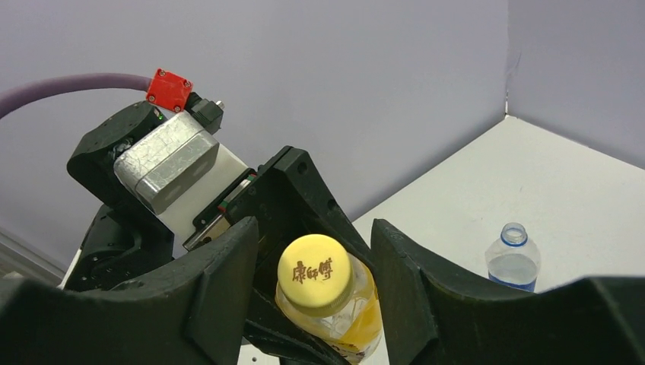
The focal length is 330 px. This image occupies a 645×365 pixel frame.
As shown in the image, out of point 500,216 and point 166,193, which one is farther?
point 500,216

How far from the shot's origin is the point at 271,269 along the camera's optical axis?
0.630 feet

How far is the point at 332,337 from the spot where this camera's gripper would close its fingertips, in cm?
5.8

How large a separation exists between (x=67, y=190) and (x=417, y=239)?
657 mm

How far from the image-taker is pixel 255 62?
21.05 inches

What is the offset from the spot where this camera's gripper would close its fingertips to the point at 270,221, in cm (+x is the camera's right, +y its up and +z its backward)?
(-2.6, -0.5, -4.6)

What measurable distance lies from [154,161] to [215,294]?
9.1cm

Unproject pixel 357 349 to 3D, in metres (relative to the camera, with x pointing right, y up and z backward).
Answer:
(0.020, -0.091, -0.178)

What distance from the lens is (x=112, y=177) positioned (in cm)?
22.2

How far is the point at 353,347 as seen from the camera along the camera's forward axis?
0.578ft

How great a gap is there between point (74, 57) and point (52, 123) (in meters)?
0.102

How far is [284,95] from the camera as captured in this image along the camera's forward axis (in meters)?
0.584

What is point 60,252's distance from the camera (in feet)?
1.809

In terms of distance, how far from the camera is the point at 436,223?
738 mm

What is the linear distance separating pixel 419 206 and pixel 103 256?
0.673m

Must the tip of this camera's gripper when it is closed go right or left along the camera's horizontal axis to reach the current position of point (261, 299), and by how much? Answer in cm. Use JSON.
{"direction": "left", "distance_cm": 3.1}

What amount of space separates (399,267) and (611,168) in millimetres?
833

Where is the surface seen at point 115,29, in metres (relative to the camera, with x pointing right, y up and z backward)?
(-0.271, 0.203, -0.434)

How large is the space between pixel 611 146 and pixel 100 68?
3.159 feet

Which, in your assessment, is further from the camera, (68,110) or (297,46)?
(297,46)

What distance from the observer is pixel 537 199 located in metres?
0.693

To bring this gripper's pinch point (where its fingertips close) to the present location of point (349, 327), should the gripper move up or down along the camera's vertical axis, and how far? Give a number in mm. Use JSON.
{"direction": "down", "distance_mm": 52}

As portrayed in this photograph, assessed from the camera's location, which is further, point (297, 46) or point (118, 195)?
point (297, 46)

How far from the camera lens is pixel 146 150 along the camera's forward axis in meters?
0.155

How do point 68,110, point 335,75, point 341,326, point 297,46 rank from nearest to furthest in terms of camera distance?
point 341,326 → point 68,110 → point 297,46 → point 335,75

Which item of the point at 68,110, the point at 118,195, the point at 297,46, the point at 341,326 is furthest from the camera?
the point at 297,46

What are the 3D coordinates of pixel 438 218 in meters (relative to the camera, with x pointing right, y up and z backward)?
(0.268, -0.082, -0.745)
